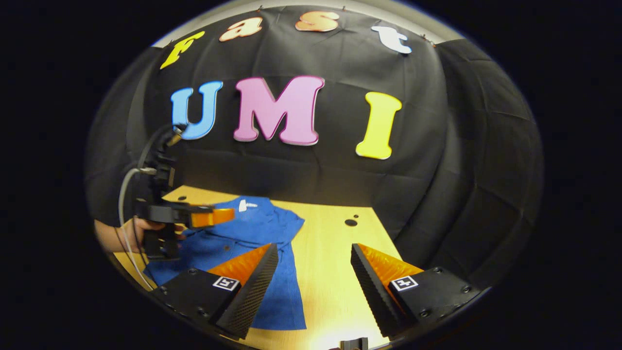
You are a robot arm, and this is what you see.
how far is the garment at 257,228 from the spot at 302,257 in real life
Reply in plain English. Roughly 19.6 centimetres.
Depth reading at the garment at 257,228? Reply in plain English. Depth: 48.9 centimetres.
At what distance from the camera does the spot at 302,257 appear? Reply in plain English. Maybe 39.7 centimetres.
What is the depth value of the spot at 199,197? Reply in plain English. About 62.7 centimetres.
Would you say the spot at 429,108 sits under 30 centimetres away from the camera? no
